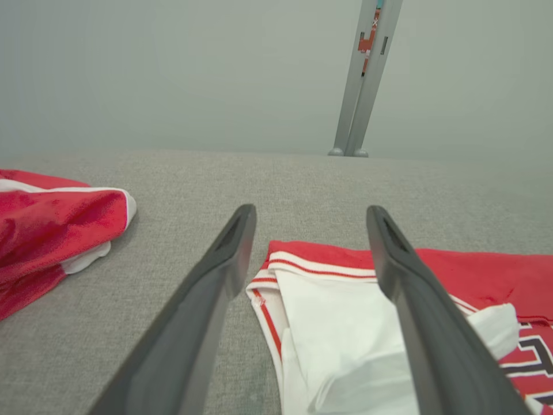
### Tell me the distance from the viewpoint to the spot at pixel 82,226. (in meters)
0.21

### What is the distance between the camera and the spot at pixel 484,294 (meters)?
0.20

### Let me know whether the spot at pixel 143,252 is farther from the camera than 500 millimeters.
No

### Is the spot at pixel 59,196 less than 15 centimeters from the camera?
No

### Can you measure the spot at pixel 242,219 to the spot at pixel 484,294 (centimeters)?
21

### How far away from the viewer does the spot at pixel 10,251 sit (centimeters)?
18

